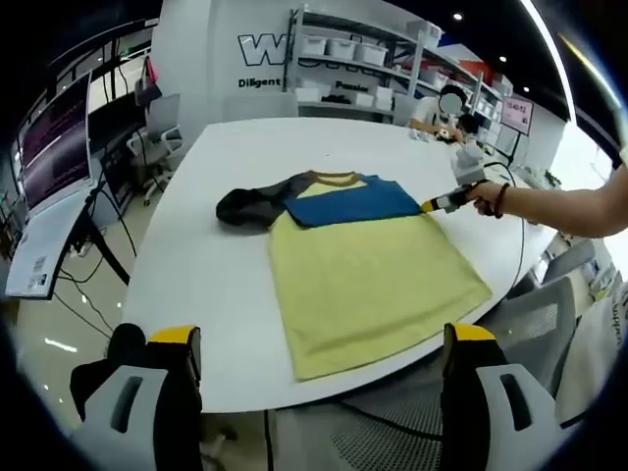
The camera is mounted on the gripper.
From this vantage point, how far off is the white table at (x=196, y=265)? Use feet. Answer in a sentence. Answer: The camera depth at the white table at (x=196, y=265) is 0.9 feet.
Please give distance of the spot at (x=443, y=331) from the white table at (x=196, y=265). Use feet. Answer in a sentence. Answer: The white table at (x=196, y=265) lies at a distance from the spot at (x=443, y=331) of about 1.3 feet.
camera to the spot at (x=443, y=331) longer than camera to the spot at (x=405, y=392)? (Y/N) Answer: Y
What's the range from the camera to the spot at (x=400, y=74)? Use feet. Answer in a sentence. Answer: The camera sees the spot at (x=400, y=74) at a depth of 6.0 feet.
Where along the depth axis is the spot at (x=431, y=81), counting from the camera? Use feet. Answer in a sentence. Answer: Looking through the camera, the spot at (x=431, y=81) is about 6.6 feet away.
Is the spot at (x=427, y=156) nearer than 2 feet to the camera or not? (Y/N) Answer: N
